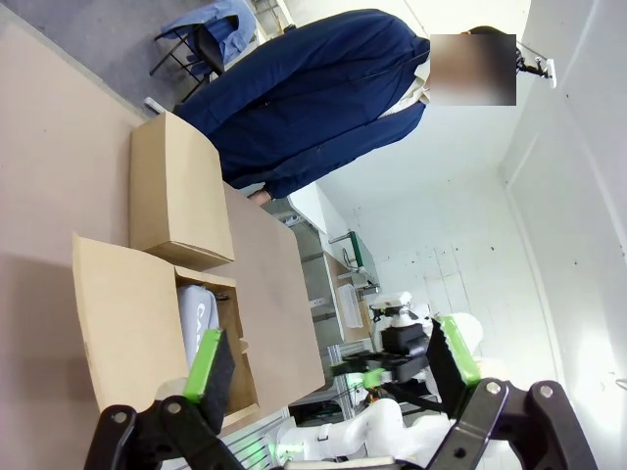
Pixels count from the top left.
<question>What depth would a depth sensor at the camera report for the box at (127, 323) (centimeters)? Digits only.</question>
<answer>33.5</answer>
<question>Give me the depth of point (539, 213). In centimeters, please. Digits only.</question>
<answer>300.5</answer>
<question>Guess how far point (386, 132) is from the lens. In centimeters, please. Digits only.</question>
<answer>92.6</answer>
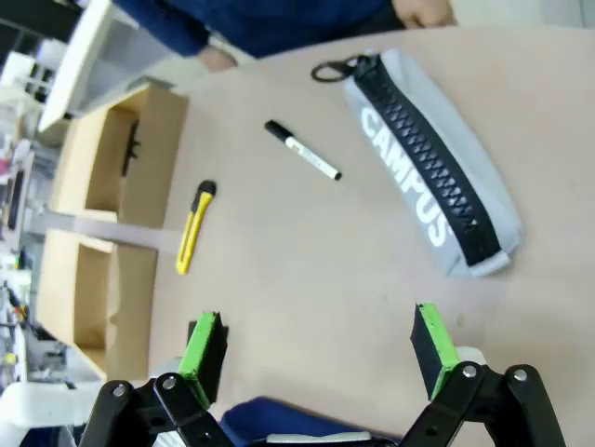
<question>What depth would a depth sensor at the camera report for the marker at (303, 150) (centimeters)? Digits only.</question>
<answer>39.6</answer>
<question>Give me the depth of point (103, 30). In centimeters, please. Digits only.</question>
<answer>165.4</answer>
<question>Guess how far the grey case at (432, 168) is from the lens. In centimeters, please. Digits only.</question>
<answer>22.6</answer>
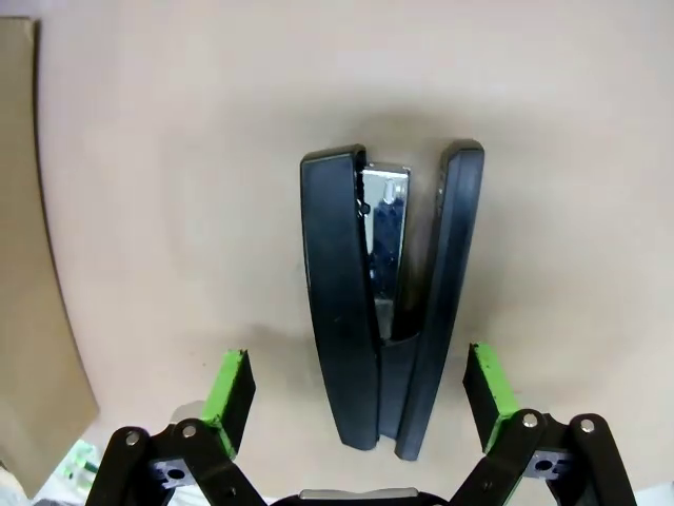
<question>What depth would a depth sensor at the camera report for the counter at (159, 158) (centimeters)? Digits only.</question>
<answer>14.3</answer>
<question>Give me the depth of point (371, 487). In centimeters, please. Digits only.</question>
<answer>19.0</answer>
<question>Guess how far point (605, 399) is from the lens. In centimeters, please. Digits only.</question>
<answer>15.2</answer>
